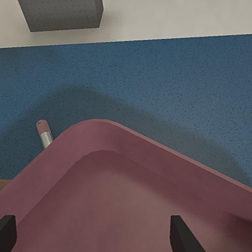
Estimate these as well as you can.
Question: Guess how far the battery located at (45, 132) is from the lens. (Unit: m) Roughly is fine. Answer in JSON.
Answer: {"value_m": 0.32}

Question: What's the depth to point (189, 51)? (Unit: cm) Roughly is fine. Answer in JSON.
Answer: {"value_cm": 42}

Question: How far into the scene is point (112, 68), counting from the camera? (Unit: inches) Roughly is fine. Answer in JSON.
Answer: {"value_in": 16}

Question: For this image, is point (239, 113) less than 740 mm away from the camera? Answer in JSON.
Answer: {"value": true}

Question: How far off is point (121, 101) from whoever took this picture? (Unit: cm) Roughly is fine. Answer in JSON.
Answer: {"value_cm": 36}

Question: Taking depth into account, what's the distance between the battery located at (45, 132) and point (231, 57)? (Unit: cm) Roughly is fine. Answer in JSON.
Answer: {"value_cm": 30}

